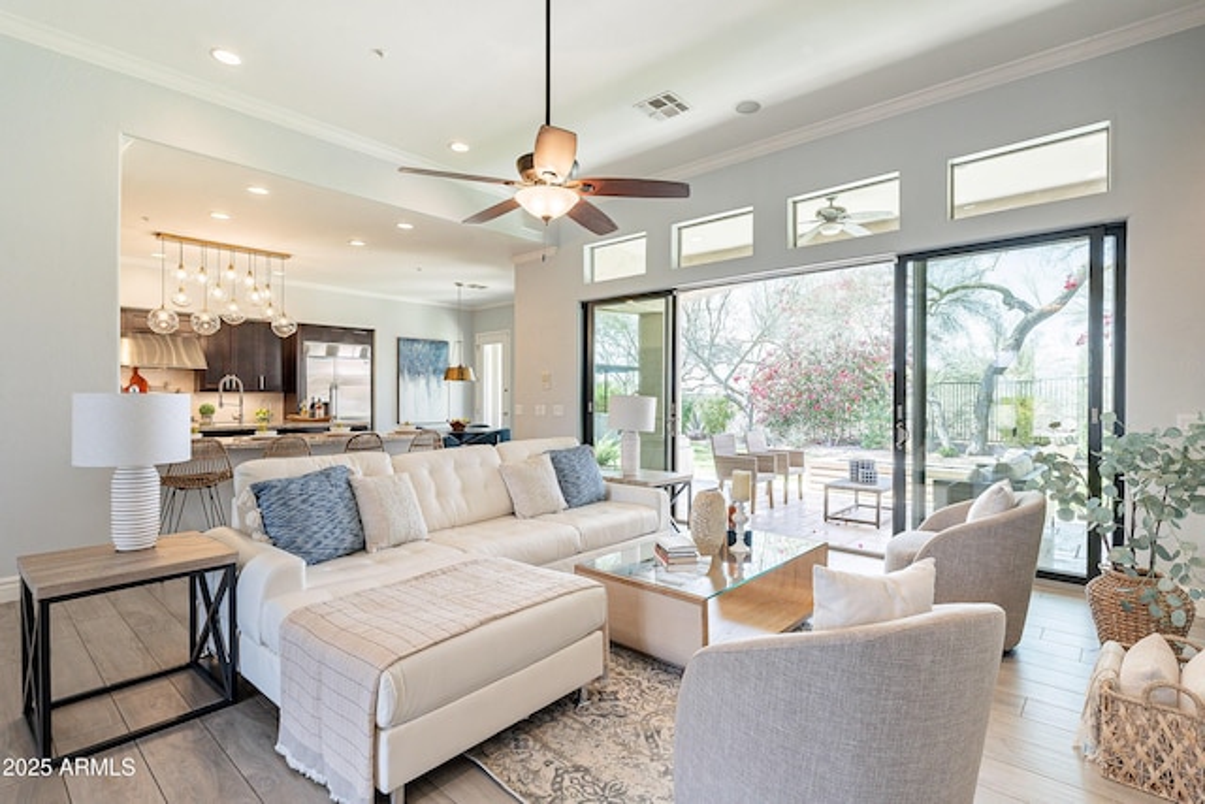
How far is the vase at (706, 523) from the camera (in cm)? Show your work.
Edges: (708, 488), (708, 556)
Physical span ≈ 35.3 cm
Apparent span = 556 − 488 = 68 px
Focal length ≈ 590 px
Depth = focal length × physical span / apparent span = 590 × 35.3 / 68 = 306.3 cm
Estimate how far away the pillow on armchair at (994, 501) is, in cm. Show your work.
Edges: (966, 515), (1015, 493)
Physical span ≈ 26.4 cm
Apparent span = √((1015 − 966)² + (515 − 493)²) = 54 px
Depth = focal length × physical span / apparent span = 590 × 26.4 / 54 = 288.4 cm
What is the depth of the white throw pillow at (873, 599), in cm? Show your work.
Edges: (812, 598), (935, 591)
Physical span ≈ 27.1 cm
Apparent span = √((935 − 812)² + (598 − 591)²) = 123 px
Depth = focal length × physical span / apparent span = 590 × 27.1 / 123 = 130.0 cm
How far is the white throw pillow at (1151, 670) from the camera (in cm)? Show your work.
Edges: (1155, 633), (1155, 702)
Physical span ≈ 23.3 cm
Apparent span = 702 − 633 = 69 px
Depth = focal length × physical span / apparent span = 590 × 23.3 / 69 = 199.2 cm
